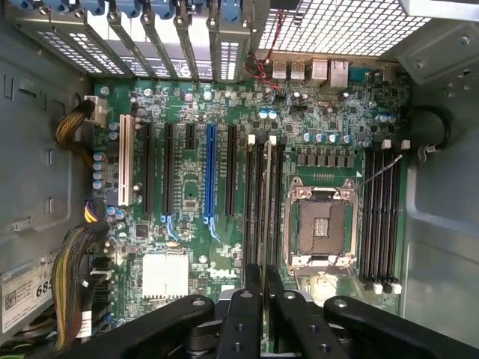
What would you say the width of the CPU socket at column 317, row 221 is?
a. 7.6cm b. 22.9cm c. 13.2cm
a

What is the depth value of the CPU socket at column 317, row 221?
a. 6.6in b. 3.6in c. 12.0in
c

